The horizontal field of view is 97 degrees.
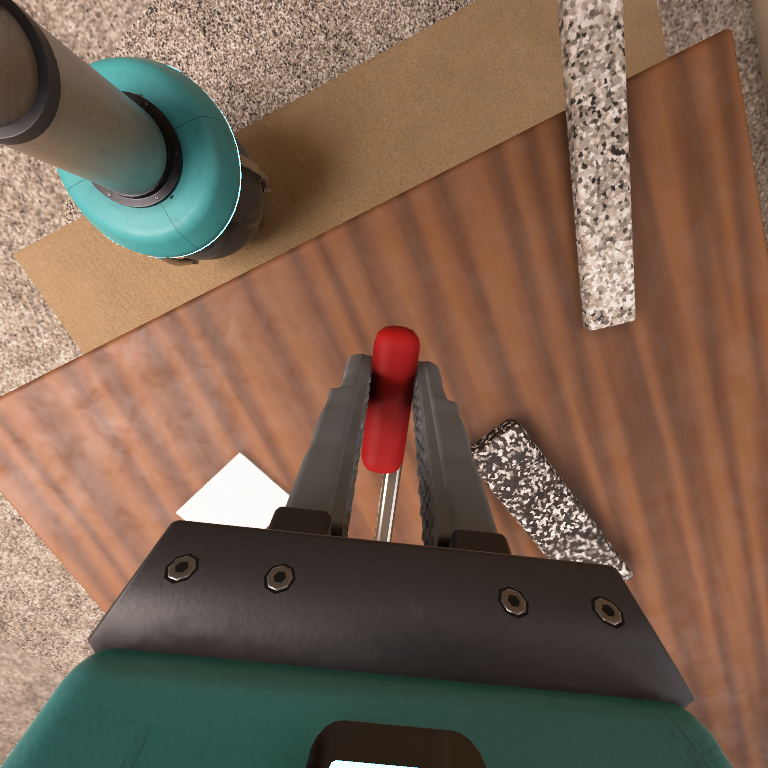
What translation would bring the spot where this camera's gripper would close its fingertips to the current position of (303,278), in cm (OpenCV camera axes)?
(-9.7, -11.6, 22.0)

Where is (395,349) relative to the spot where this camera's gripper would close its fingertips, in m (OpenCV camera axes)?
(0.001, -0.010, -0.022)

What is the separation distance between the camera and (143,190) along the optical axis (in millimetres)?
639

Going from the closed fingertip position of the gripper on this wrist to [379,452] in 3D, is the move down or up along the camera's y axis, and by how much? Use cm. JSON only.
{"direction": "down", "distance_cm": 3.7}

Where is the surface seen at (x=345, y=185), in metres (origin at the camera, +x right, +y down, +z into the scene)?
(-0.117, -0.601, 1.024)

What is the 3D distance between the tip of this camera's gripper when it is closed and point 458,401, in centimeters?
27.9

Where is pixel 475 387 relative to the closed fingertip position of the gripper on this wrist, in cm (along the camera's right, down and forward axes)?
(11.1, 1.0, 25.8)

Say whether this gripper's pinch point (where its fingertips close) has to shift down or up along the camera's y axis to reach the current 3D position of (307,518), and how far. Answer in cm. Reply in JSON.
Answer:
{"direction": "down", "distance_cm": 3.4}

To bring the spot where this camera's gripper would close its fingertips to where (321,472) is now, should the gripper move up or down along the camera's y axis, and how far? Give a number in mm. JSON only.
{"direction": "down", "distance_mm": 28}

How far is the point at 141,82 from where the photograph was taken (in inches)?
24.47

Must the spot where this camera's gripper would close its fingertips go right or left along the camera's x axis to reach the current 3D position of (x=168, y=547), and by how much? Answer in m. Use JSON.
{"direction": "left", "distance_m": 0.039}

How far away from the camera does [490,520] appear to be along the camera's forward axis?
81 mm

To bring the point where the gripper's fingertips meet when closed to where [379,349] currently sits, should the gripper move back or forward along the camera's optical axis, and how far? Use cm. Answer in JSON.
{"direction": "back", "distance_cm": 2.0}

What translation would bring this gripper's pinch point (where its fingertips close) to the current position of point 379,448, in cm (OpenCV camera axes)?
(-0.6, 3.5, -1.1)

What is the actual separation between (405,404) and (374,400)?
0.01 meters

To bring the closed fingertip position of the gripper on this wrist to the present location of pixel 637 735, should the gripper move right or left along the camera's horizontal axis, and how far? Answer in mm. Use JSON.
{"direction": "right", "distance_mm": 26}

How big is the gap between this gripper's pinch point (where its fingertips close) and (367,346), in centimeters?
24.6

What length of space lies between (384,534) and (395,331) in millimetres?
105

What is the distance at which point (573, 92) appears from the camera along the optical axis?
1.100 ft
